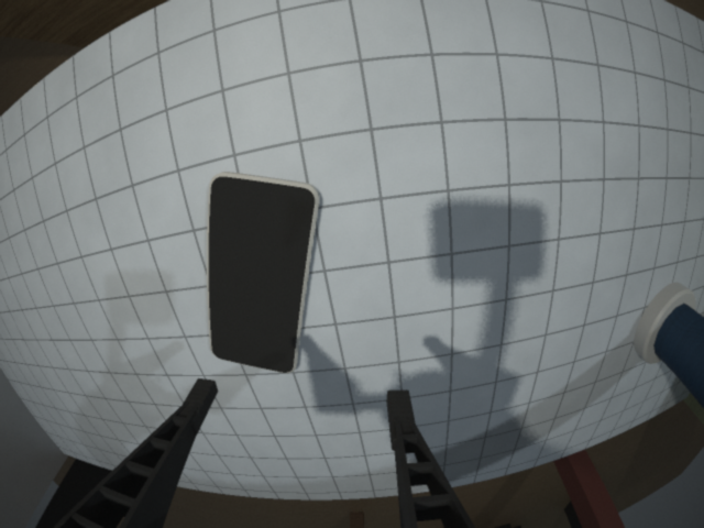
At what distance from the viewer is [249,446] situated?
0.288 metres

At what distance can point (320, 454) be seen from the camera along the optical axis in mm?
289

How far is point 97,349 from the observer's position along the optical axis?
24.7cm

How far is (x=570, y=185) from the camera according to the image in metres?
0.182

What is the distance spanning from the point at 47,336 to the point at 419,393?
1.329 ft

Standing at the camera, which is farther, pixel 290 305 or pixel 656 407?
pixel 656 407

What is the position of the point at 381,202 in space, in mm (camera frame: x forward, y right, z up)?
(191, 17, 37)

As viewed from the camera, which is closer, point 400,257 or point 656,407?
point 400,257

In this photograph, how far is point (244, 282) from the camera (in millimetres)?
204

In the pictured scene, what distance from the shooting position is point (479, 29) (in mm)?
147

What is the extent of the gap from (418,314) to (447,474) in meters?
0.234

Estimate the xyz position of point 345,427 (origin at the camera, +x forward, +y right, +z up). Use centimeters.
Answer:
(26.9, -0.6, -14.9)

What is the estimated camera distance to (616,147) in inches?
6.63

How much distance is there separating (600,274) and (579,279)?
2.3 centimetres

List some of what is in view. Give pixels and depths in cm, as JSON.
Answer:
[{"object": "phone", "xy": [259, 267], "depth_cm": 20.0}]

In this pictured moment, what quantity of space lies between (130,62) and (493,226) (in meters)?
0.269

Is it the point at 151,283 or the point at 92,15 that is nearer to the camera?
the point at 151,283

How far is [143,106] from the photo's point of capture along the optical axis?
0.541ft
